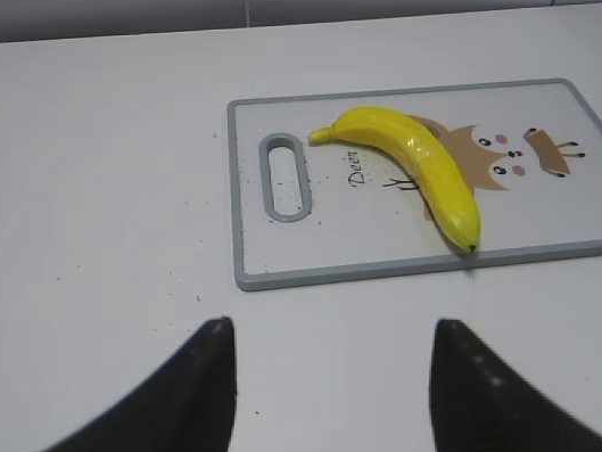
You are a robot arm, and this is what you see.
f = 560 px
What depth does the camera see the board at (593, 200) at?
1: 47 cm 2: 219 cm 3: 102 cm

1

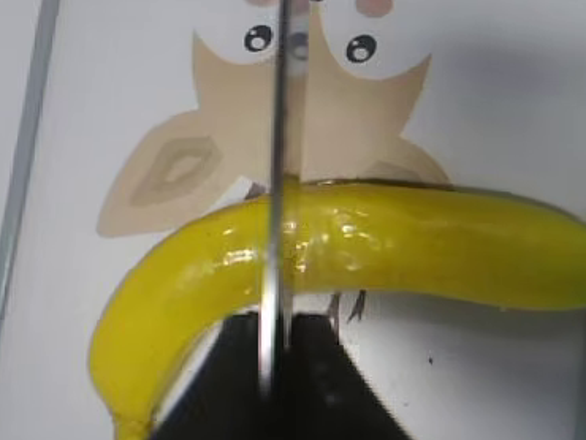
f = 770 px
What depth does the camera see the spot at (83, 366) at?
1: 30 cm 2: 15 cm

1

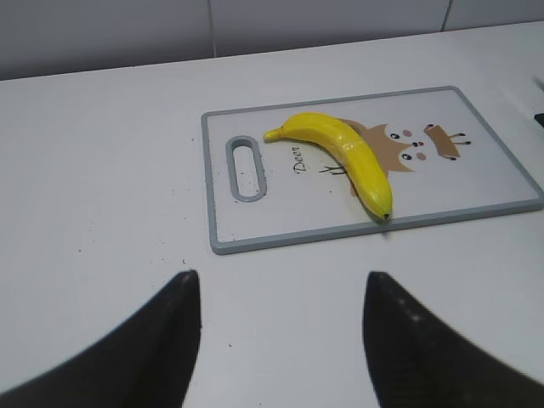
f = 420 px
What depth does the camera see the spot at (359, 84) at?
1: 61 cm 2: 133 cm 3: 90 cm 4: 197 cm

1

